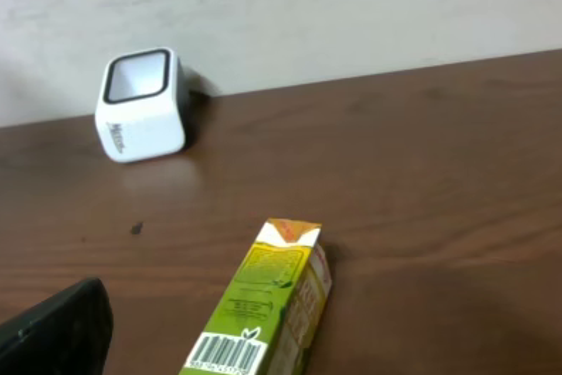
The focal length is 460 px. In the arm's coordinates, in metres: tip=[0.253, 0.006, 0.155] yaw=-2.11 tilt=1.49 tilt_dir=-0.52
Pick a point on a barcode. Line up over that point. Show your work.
Barcode: pixel (224, 354)
Where the gripper would land: below the image
Error right in the image ≈ -0.069 m
Error up in the image ≈ 0.075 m
Image right, in the arm's axes = (cos(yaw), sin(yaw)) = (cos(-2.11), sin(-2.11)) = (-0.513, -0.858)
Image up, in the arm's axes = (-sin(yaw), cos(yaw)) = (0.858, -0.513)
Move = error right · image right + error up · image up = -0.069 · (-0.513, -0.858) + 0.075 · (0.858, -0.513) = (0.100, 0.021) m
Target = tip + move = (0.253, 0.006) + (0.100, 0.021) = (0.353, 0.027) m
Distance to move = √(0.100² + 0.021²) = 0.102 m
Lined up before moving (within 0.02 m)? 0.102 ≥ 0.02, so no
